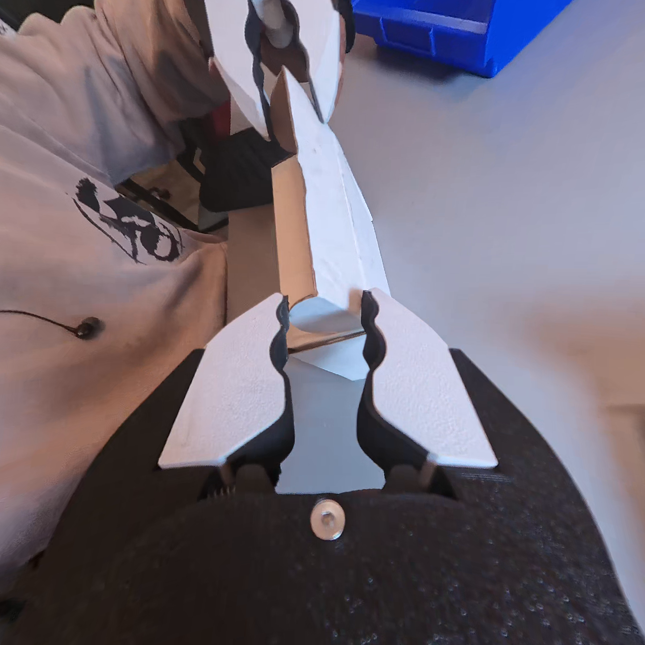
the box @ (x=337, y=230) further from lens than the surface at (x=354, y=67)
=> No.
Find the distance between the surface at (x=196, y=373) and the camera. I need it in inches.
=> About 3.3 in.
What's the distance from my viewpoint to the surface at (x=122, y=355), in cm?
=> About 28.4 cm.
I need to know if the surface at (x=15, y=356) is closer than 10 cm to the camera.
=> No.
